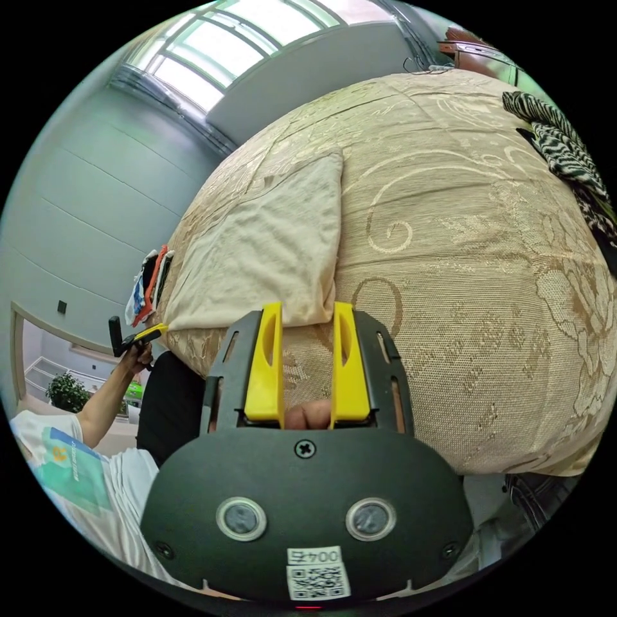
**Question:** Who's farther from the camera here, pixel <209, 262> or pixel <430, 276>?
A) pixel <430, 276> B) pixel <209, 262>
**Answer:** B)

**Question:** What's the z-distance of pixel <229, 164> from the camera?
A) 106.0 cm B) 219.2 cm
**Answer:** A)

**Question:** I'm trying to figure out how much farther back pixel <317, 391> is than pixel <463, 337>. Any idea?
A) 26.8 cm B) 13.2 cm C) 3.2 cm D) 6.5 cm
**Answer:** D)

